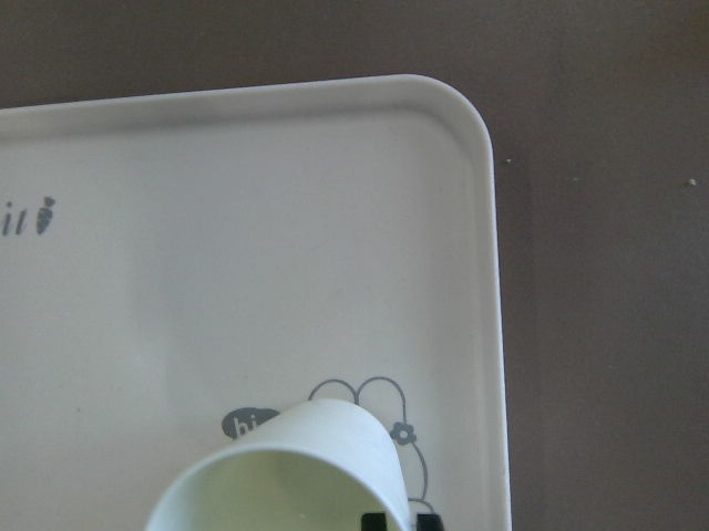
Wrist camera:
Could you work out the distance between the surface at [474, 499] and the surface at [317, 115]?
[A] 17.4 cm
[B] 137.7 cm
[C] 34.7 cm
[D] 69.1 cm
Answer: A
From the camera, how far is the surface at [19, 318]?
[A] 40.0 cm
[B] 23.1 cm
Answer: B
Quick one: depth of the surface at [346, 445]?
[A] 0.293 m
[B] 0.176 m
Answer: B
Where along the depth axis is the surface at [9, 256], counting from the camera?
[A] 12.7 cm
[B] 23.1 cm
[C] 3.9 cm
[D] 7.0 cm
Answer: B
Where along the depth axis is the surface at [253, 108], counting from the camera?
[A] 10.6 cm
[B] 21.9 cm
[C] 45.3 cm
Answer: B
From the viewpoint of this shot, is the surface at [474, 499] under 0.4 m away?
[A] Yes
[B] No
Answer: A
